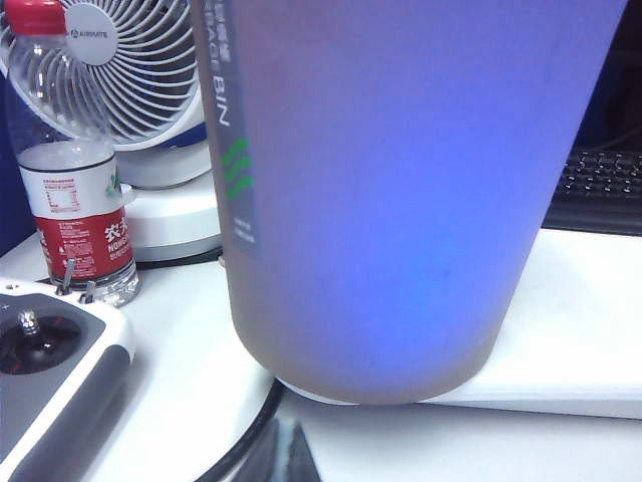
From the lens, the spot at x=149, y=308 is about 37.1 cm away.
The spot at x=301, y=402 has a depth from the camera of 29.0 cm.
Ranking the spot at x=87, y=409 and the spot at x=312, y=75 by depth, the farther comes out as the spot at x=87, y=409.
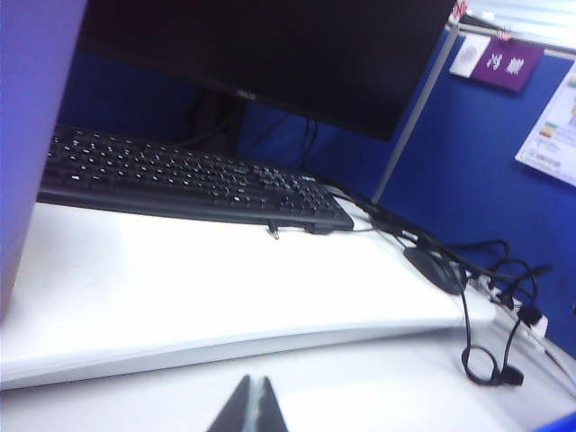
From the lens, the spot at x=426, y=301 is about 49.4 cm away.
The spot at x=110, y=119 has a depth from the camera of 60.2 cm.
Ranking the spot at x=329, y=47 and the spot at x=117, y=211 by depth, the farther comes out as the spot at x=329, y=47.
